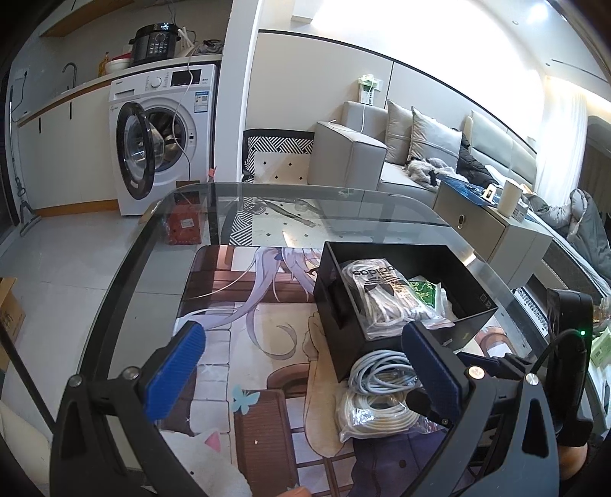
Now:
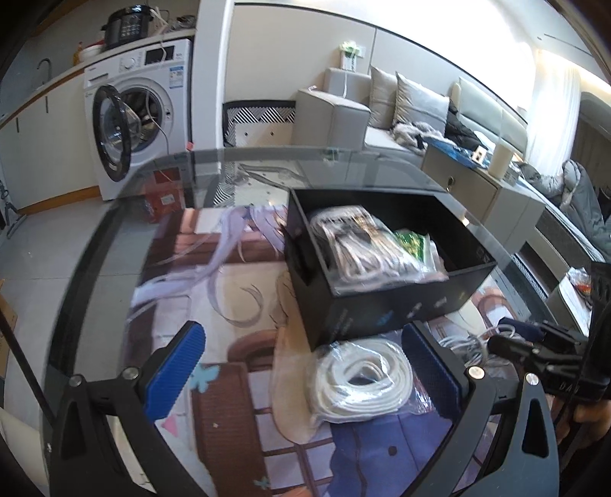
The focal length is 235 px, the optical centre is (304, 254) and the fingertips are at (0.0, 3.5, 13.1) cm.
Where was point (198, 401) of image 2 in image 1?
[240, 421]
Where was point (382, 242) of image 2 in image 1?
[402, 294]
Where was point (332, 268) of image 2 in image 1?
[362, 316]
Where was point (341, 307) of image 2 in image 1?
[370, 349]
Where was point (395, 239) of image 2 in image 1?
[412, 289]
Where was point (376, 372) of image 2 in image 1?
[392, 399]
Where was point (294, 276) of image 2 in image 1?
[327, 319]
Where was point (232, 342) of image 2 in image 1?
[271, 372]
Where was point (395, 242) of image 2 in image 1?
[413, 293]
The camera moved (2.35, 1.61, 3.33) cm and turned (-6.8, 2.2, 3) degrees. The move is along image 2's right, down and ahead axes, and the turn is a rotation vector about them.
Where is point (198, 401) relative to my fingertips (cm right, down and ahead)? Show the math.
Same point in image 1: (240, 421)
Lens distortion: too large to triangulate
Depth: about 12.8 cm
Right of the camera: about -7.4 cm
Down from the camera: about 10.2 cm
Offset = (right, down, depth) - fingertips = (-7.4, 10.2, 12.8) - (0.0, 3.5, 13.1) = (-7.4, 6.7, -0.3) cm
Would closing now pinch that exact spot? no
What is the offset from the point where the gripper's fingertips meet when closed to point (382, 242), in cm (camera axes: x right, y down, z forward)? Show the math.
Same point in image 1: (402, 294)
Lens distortion: too large to triangulate
Depth: about 16.5 cm
Right of the camera: about 5.7 cm
Down from the camera: about -0.8 cm
Offset = (right, down, depth) - fingertips = (5.7, -0.8, 16.5) - (0.0, 3.5, 13.1) = (5.7, -4.3, 3.4) cm
Would closing now pinch that exact spot? no
